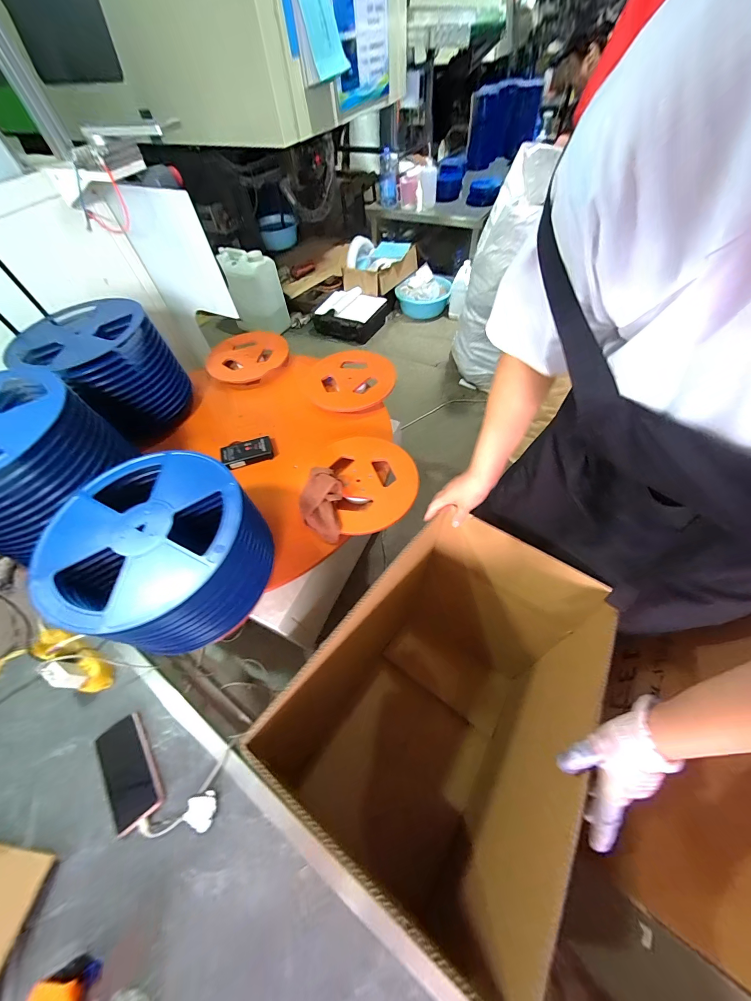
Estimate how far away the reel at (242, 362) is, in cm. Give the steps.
Endpoints: (206, 371), (288, 345)
Physical size: about 28.8 cm
Size in pixels = sqrt((288 - 206)^2 + (371 - 345)^2) = 86 px
Focal length: about 320 px
Distance = focal length * physical size / size in pixels = 320 * 28.8 / 86 = 107.2 cm
